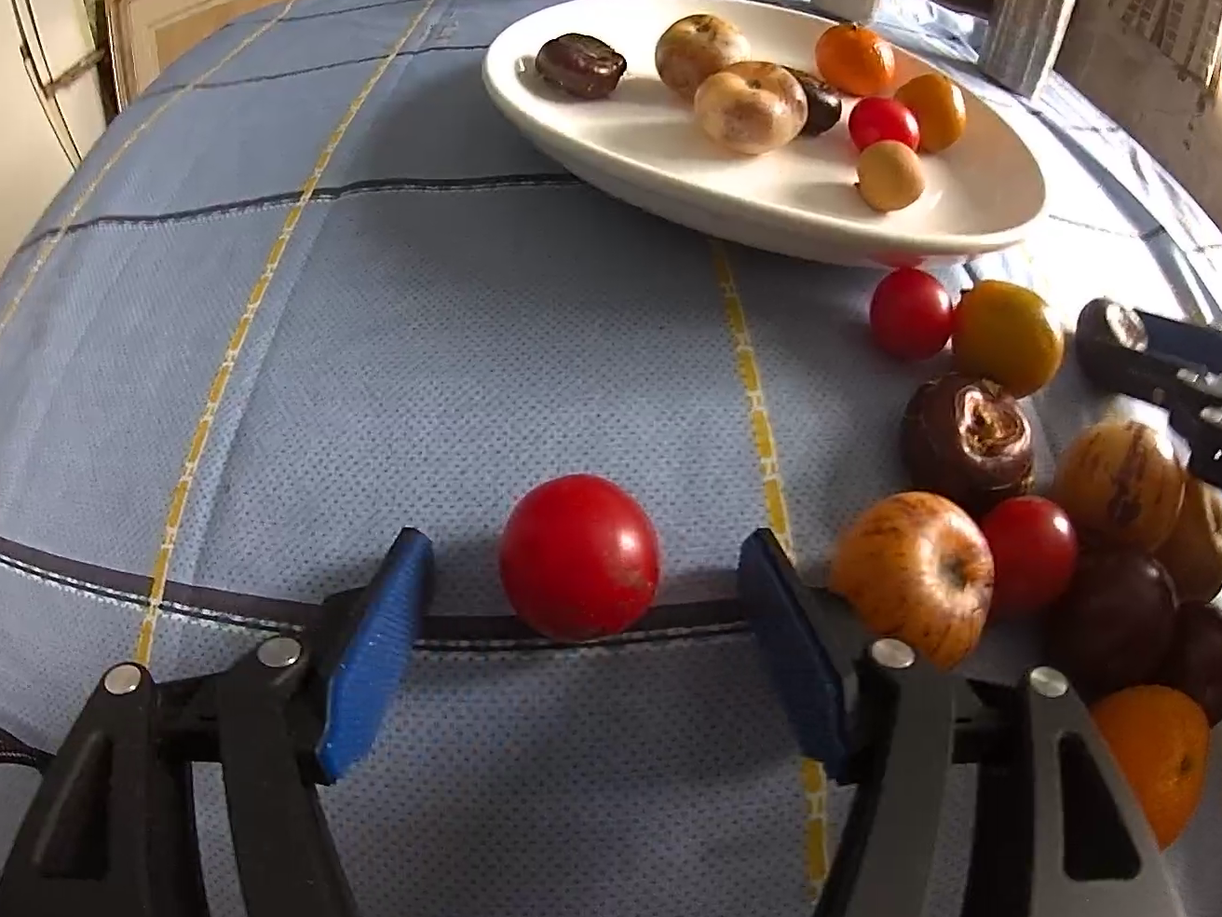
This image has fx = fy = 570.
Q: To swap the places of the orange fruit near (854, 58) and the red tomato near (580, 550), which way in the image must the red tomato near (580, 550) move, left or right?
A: right
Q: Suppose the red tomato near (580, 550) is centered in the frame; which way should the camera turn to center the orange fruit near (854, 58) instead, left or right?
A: right
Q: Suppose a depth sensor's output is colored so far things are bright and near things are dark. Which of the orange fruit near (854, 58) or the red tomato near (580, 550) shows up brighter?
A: the orange fruit
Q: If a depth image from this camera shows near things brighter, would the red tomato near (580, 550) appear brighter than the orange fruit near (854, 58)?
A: yes
